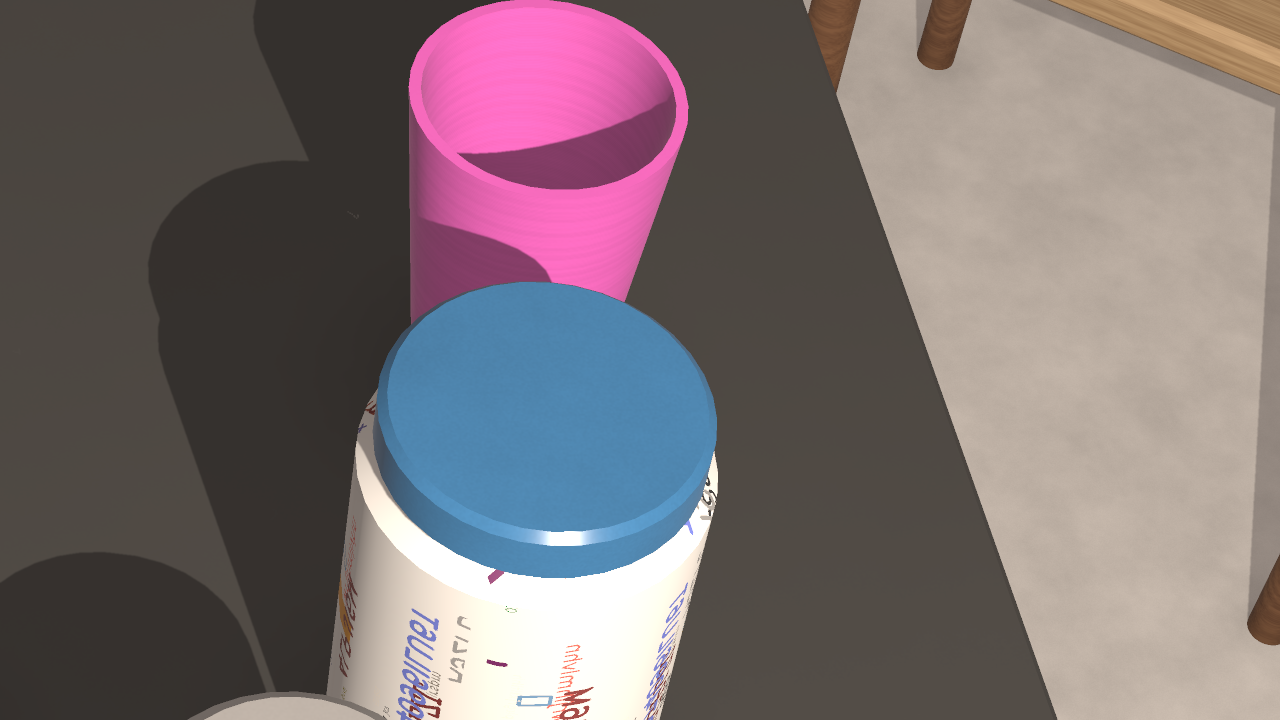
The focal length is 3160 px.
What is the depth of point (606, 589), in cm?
65.3
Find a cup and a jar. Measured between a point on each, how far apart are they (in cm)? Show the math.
Cup: at (537, 130), depth: about 82.1 cm
Jar: at (525, 512), depth: about 64.0 cm
Difference across the image: about 9.1 cm
Depth difference = 82.1 - 64.0 = 18.1 cm
Distance = sqrt(difference across the image^2 + depth difference^2) = sqrt(9.1^2 + 18.1^2) = 20.3 cm
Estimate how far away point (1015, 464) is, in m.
2.10
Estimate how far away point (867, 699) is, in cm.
80.5
